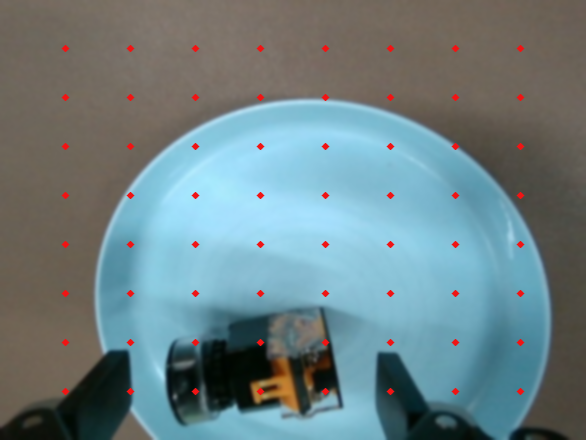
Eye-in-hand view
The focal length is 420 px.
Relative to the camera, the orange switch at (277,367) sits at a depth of 16 cm.
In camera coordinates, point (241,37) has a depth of 17 cm.
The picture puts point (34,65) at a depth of 18 cm.
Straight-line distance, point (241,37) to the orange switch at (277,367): 13 cm.
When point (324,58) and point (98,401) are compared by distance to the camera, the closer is point (98,401).
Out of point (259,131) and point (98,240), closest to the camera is point (259,131).
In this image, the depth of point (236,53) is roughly 17 cm.
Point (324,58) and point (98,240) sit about 13 cm from each other.
